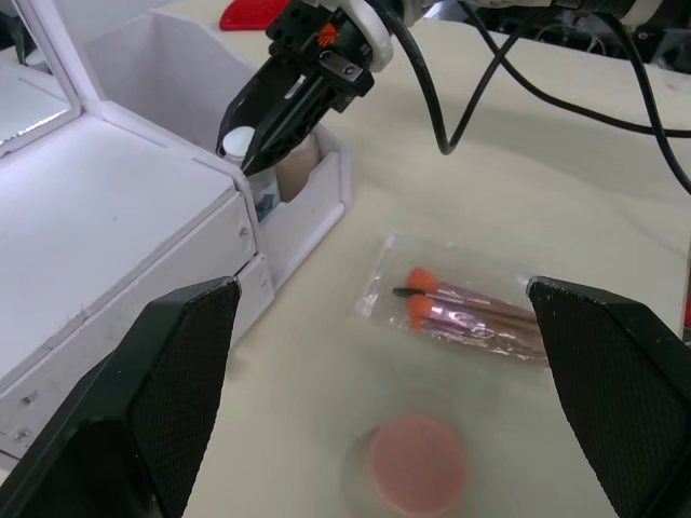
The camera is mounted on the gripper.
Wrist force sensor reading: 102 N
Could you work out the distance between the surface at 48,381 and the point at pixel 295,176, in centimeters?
~20.5 cm
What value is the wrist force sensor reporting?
The wrist force sensor is reporting 102 N.
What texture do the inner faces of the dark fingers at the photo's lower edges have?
A fine, mesh-like texture
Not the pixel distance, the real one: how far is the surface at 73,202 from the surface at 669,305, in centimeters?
~40.6 cm
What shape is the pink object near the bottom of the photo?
Round
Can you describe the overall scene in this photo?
A black robotic gripper at the top reaches a white-capped container in a white open compartment on a pale table. A clear packet of brushes with orange tips and a round pink object lie on the table nearby. Two dark gripper fingers frame the lower left and right of the view.
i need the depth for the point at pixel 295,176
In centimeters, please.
~32.4 cm
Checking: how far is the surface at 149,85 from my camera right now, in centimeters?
~35.9 cm
